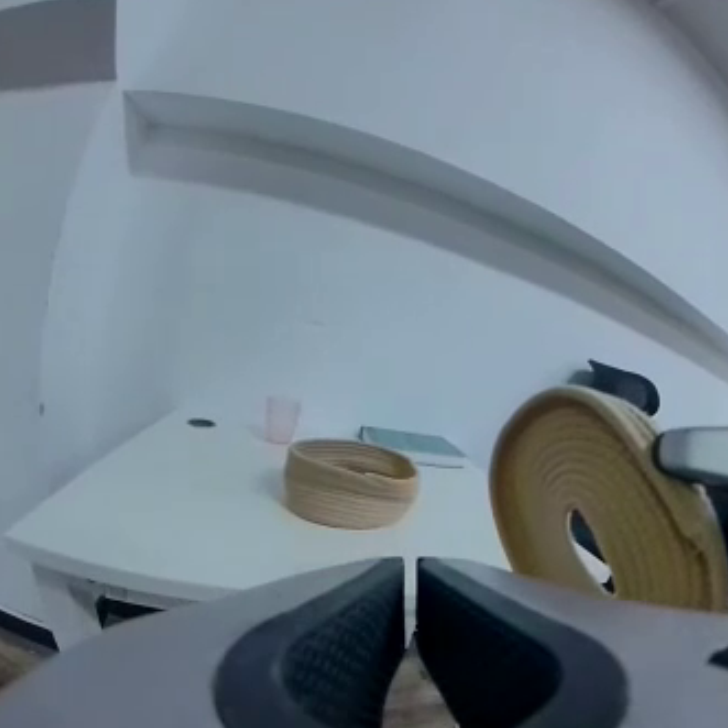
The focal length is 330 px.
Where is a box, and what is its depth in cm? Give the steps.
Pixel: (350, 478)
Opposite edges: (284, 483), (416, 483)
Apparent span = 416 - 284 = 132 px
Physical span ≈ 18.7 cm
Depth = focal length · physical span / apparent span = 330 · 18.7 / 132 = 46.8 cm
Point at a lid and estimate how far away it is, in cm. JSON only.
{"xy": [612, 495], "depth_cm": 17.5}
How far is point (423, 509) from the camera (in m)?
0.552
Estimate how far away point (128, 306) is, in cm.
67.3
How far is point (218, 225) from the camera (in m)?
0.706
